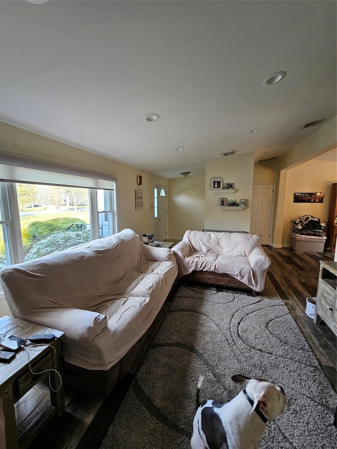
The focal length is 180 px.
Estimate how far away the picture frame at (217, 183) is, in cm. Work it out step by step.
Opposite edges: (217, 176), (217, 190)
Physical span across the view ≈ 33.6 cm
Apparent span = 190 - 176 = 14 px
Depth = focal length × physical span / apparent span = 180 × 33.6 / 14 = 432.0 cm
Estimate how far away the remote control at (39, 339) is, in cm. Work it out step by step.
Opposite edges: (27, 339), (55, 337)
Physical span across the view ≈ 17.6 cm
Apparent span = √((55 - 27)² + (339 - 337)²) = 28 px
Depth = focal length × physical span / apparent span = 180 × 17.6 / 28 = 113.1 cm
